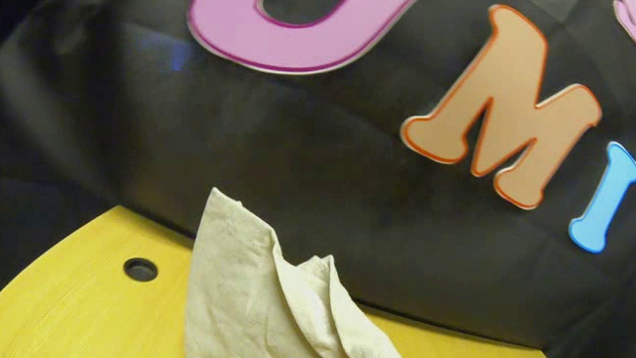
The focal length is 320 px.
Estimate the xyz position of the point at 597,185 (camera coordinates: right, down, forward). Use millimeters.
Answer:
(515, -19, 418)

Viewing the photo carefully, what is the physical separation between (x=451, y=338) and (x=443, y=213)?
1.087ft

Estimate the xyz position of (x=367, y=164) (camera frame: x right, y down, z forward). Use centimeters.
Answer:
(6.8, -2.3, 42.9)

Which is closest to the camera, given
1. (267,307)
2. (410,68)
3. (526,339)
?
(267,307)

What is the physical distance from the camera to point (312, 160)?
0.432 metres

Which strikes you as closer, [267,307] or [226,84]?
[267,307]

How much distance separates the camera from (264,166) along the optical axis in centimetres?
43.9

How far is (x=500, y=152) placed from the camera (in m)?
0.412

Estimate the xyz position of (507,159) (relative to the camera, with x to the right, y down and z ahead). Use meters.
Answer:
(0.283, -0.045, 0.415)

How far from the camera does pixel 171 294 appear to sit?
0.359 m

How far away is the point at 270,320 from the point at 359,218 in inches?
12.56

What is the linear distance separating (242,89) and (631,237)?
86.2 cm

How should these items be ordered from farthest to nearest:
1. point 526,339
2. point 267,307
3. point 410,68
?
1. point 526,339
2. point 410,68
3. point 267,307

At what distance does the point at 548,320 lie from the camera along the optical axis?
0.517 m

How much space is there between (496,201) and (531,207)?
77 millimetres

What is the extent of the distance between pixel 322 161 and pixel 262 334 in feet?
1.011

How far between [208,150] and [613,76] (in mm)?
697

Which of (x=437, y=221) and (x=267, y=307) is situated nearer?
(x=267, y=307)

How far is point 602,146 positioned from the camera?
1.298 ft

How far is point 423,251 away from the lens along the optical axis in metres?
0.471

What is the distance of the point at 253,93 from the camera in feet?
1.319

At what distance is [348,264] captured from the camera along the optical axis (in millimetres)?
485

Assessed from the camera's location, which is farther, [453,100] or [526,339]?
[526,339]
